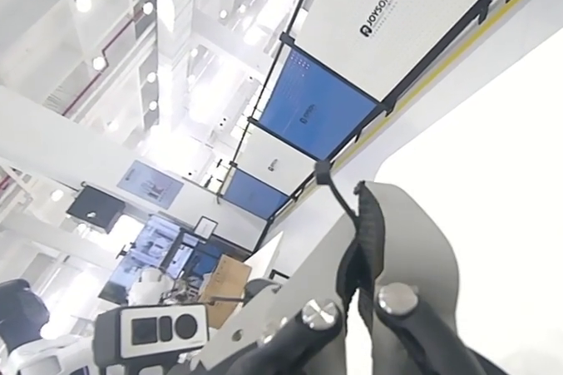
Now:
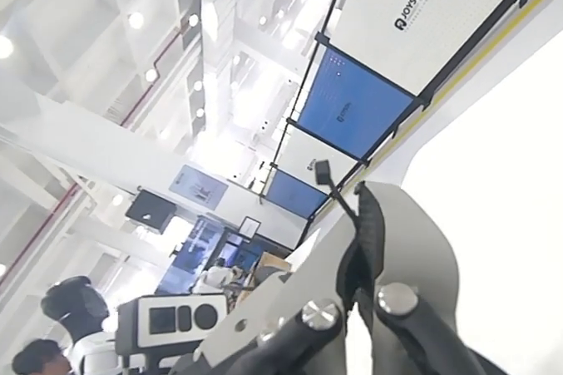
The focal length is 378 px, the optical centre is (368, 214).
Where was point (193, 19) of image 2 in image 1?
[147, 7]
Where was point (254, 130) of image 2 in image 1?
[211, 127]
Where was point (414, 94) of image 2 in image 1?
[378, 100]
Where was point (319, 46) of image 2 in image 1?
[284, 46]
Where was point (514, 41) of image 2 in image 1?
[472, 56]
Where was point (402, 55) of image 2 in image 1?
[366, 61]
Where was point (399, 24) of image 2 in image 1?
[364, 30]
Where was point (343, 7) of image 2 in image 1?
[309, 9]
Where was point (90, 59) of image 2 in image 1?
[28, 41]
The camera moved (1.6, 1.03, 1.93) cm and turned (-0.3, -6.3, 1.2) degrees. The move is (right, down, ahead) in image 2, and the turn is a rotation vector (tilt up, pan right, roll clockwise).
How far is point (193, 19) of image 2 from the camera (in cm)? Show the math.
In image 1: (147, 7)
Lens distortion: too large to triangulate
Depth by eye ≈ 582.0 cm
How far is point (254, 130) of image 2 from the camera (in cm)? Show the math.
In image 1: (211, 127)
Lens distortion: small
Corrected for the turn = (211, 127) rotated by (0.3, 6.3, -1.2) degrees = (256, 131)
Disparity in x = 256 - 254 = 2 px, too small to triangulate
Depth by eye ≈ 627.2 cm
